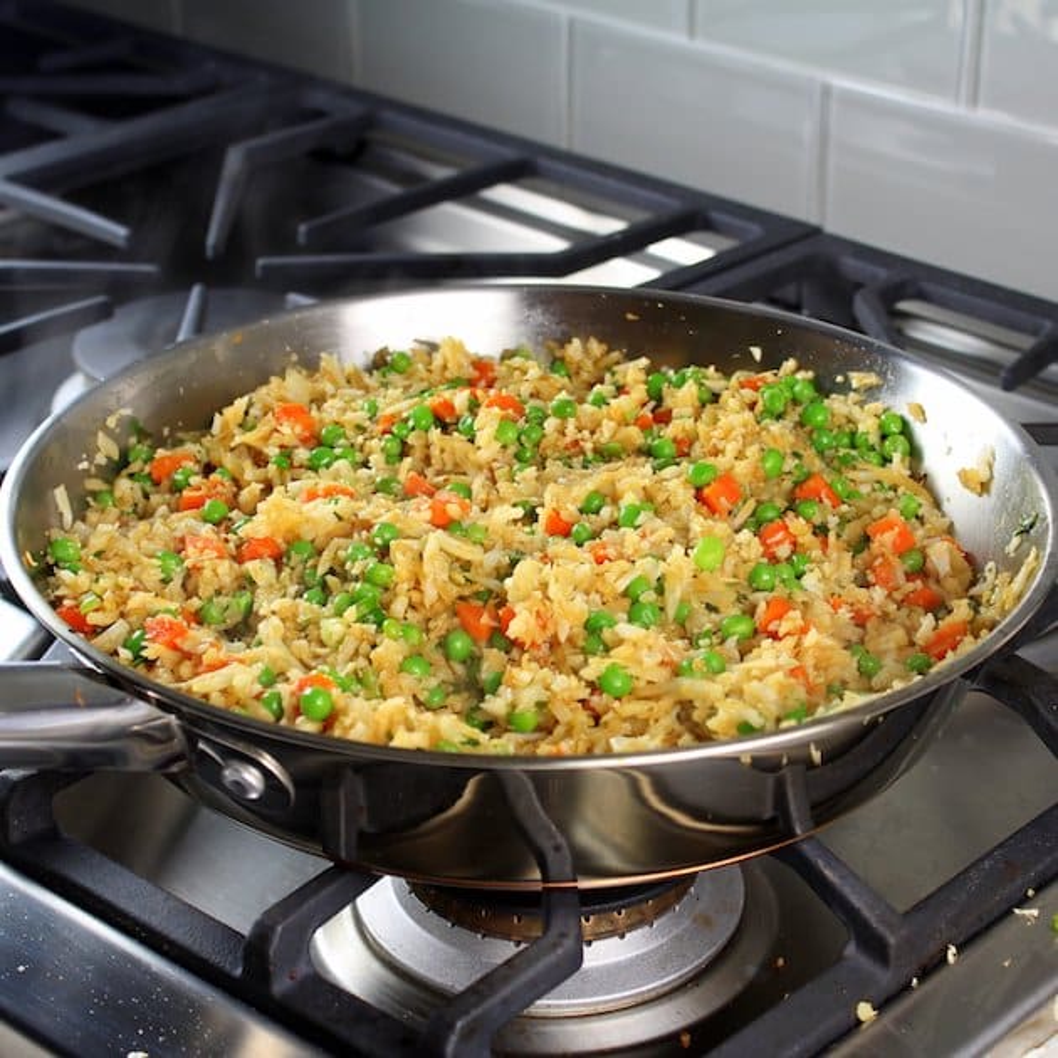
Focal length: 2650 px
Farther one, the burner cap at (x=163, y=326) or the cauliflower fried rice at (x=524, y=555)?
a: the burner cap b: the cauliflower fried rice
Answer: a
What length does the cauliflower fried rice at (x=524, y=555) have?
a: 172 mm b: 864 mm c: 294 mm d: 504 mm
Answer: c
If I drew a straight line from the cauliflower fried rice at (x=524, y=555) to the stove burner at (x=529, y=914), how long would it be?
a: 64 mm b: 217 mm c: 118 mm d: 35 mm
Answer: c
Can u tell how long the burner cap at (x=163, y=326) is
a: 82 mm b: 118 mm
Answer: a
